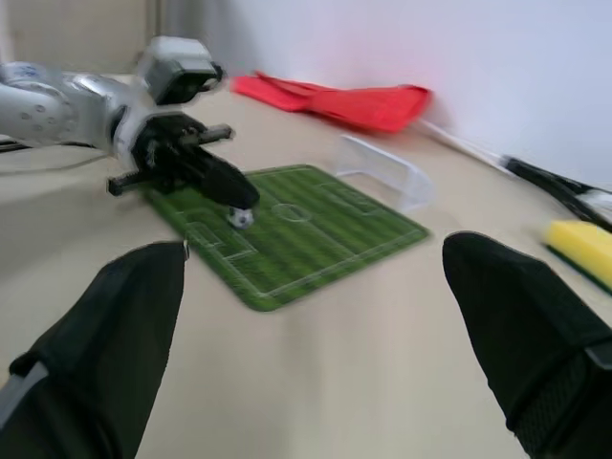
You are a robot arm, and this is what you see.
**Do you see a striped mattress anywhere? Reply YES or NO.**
NO

